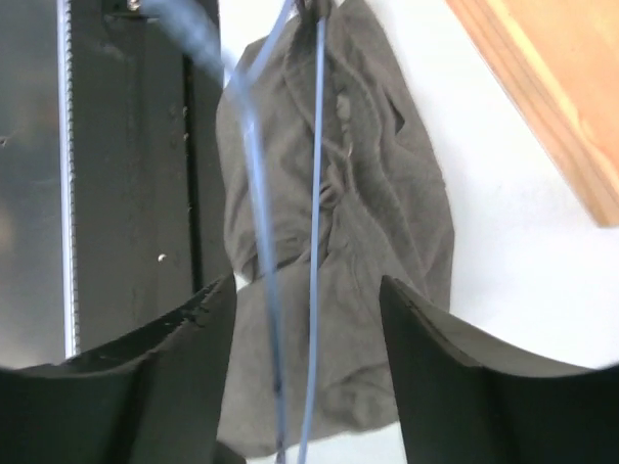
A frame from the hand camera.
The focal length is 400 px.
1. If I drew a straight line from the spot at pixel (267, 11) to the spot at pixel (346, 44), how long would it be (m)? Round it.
0.11 meters
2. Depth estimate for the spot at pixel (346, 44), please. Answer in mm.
399 millimeters
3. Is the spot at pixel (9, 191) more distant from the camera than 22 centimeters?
yes
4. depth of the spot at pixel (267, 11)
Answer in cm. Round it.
45 centimeters
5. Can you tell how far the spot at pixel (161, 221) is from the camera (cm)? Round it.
41 centimeters
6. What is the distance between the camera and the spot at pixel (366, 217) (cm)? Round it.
34 centimeters
